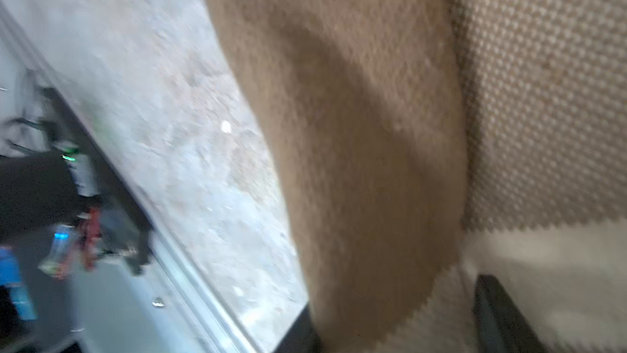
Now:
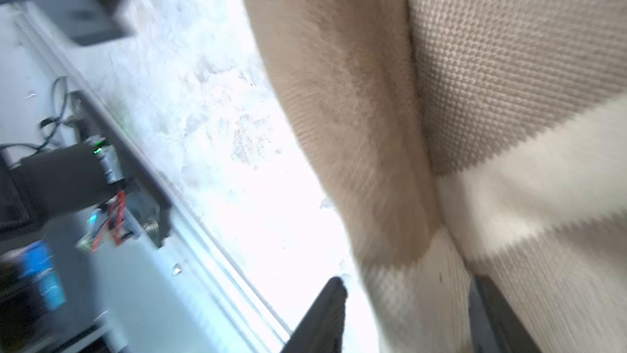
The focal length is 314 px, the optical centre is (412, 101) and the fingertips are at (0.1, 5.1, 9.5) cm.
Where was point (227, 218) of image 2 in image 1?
[220, 253]
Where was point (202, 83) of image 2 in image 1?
[193, 87]
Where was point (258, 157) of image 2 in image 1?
[262, 186]
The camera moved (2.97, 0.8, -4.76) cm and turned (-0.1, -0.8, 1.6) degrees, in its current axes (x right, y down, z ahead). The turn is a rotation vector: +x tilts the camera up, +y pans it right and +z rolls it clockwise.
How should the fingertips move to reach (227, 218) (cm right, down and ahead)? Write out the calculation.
In image 1: (220, 253)
Lens distortion: small
With the camera's turn undone = (220, 253) rotated by (0.1, 0.8, -1.6) degrees = (230, 256)
Shift in y = 256 − 218 = 38 px
Pixels from centre = 256 − 101 = 155 px
Depth = (focal length × move down − pixels from centre × move ahead) / shift = (314 × 0.8 − 155 × (-4.76)) / 38 = (251.2 − (-737.8)) / 38 = 989 / 38 = 26.0 cm
Right of the camera ≈ -15.4 cm
Down from the camera ≈ 9.1 cm
Offset = (right, down, depth) − fingertips = (-15.4, 9.1, 26.0) − (0.1, 5.1, 9.5) = (-15.5, 4.0, 16.5) cm
If I closed now, would that point be between the fingertips? no
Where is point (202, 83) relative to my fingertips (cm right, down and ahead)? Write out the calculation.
In image 1: (193, 87)
Lens distortion: small, but non-square pixels can throw off triangulation
Depth by eye ≈ 23.5 cm
Right of the camera = (x − centre x) × depth / focal length = (202 − 412) × 23.5 / 314 = -15.7 cm
Down from the camera = (y − centre y) × depth / focal length = (83 − 101) × 23.5 / 314 = -1.3 cm
Offset = (right, down, depth) − fingertips = (-15.7, -1.3, 23.5) − (0.1, 5.1, 9.5) = (-15.8, -6.4, 14.0) cm
If I closed now, would that point be between the fingertips? no
